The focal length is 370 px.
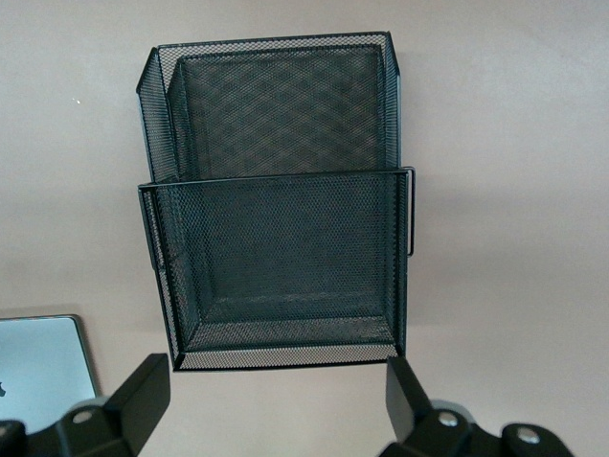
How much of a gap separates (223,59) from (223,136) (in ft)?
0.297

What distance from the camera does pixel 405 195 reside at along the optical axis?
1.143ft

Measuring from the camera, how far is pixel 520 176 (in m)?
0.480

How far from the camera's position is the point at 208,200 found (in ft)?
1.606

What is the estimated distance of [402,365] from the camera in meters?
0.137

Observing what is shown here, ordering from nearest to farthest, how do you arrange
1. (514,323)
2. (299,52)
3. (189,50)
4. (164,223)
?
(164,223) < (189,50) < (299,52) < (514,323)

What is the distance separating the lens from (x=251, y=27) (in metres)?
0.440

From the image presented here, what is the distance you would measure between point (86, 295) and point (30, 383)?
189 mm

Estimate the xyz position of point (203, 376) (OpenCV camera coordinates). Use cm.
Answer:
(-15.6, 22.8, 57.1)

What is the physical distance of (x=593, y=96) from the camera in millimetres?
453

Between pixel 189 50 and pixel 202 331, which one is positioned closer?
pixel 189 50

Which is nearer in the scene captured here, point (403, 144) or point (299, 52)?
point (299, 52)

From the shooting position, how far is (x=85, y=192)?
1.628 ft

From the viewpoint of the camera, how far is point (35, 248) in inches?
20.43

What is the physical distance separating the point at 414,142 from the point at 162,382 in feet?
1.370

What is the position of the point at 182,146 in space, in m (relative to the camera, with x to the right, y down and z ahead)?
(-0.148, -0.100, 0.449)

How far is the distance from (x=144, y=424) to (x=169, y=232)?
28.1cm

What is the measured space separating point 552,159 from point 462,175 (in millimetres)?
115

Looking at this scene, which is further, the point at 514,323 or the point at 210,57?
the point at 514,323

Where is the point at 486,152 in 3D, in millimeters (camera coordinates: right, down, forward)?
(234, -97, 473)

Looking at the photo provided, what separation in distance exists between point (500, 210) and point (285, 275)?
0.993ft

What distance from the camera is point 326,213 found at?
492mm

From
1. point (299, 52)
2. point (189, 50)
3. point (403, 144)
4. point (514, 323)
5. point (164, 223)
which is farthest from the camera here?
point (514, 323)
